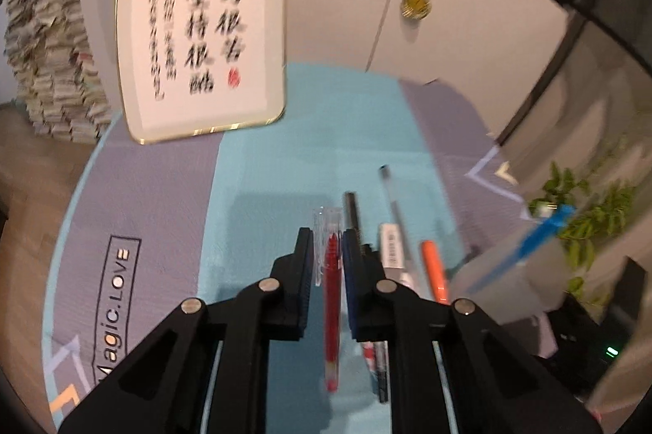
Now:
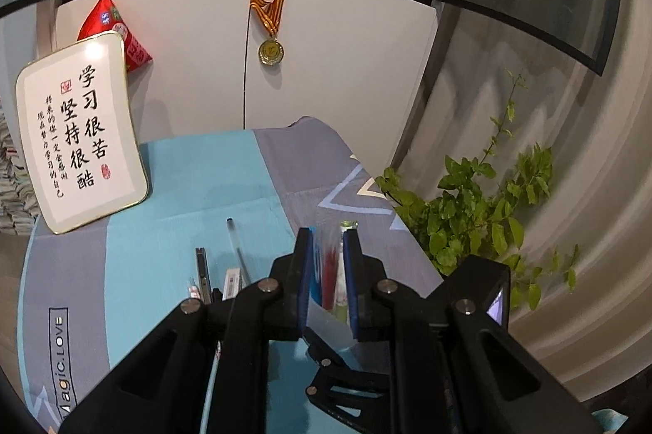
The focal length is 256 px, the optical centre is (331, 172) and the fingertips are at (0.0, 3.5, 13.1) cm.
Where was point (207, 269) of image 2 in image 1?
[359, 219]
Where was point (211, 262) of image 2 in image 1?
[362, 212]
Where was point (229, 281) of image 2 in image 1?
[388, 238]
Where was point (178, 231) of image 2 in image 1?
[319, 167]
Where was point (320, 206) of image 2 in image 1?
[467, 176]
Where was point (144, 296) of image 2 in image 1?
[266, 240]
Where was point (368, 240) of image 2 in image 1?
[504, 222]
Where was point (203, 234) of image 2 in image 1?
[350, 177]
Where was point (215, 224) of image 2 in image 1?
[364, 169]
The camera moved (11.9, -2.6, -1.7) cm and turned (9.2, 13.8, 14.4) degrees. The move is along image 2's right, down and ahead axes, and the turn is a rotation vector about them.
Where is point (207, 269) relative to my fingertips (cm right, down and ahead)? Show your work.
In image 1: (359, 219)
Lens distortion: too large to triangulate
Estimated depth ≈ 24.0 cm
Right of the camera ≈ -13.4 cm
Down from the camera ≈ 10.5 cm
Offset = (right, down, depth) − fingertips = (-13.4, 10.5, 24.0) − (0.0, 3.5, 13.1) = (-13.4, 7.0, 10.9) cm
Between the fingers? no
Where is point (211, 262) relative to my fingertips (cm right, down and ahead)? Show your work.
In image 1: (362, 212)
Lens distortion: too large to triangulate
Estimated depth ≈ 24.9 cm
Right of the camera ≈ -13.3 cm
Down from the camera ≈ 10.0 cm
Offset = (right, down, depth) − fingertips = (-13.3, 10.0, 24.9) − (0.0, 3.5, 13.1) = (-13.3, 6.5, 11.8) cm
Between the fingers? no
